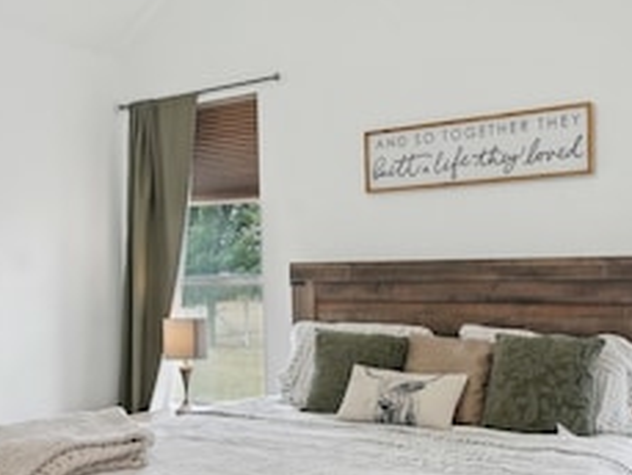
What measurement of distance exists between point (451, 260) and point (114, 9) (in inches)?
95.1

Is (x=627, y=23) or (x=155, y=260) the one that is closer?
(x=627, y=23)

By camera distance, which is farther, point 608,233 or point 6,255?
point 6,255

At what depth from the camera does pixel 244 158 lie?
15.8 ft

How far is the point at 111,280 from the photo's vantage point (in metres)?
5.14

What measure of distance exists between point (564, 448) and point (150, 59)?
11.1ft

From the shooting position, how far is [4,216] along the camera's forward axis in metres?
4.54

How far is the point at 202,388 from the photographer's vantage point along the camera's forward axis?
520cm

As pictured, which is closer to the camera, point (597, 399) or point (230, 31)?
point (597, 399)

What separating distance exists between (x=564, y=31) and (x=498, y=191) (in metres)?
0.73

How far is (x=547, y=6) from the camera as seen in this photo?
374 centimetres

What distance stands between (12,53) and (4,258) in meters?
1.09

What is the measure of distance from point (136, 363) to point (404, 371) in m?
2.05

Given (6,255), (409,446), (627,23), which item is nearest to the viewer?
(409,446)

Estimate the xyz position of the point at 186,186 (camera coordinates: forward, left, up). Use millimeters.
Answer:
(4850, 735, 287)

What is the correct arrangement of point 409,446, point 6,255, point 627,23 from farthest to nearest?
point 6,255, point 627,23, point 409,446

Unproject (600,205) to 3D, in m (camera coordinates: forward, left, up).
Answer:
(3.62, -1.17, 0.13)

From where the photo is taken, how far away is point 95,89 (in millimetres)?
5073

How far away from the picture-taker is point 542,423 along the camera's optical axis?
9.98 feet

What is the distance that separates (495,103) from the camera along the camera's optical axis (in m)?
3.89

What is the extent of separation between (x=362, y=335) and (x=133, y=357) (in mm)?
1854

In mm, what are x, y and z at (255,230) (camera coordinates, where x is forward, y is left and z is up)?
(4788, 342, 38)

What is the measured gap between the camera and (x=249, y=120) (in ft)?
15.6
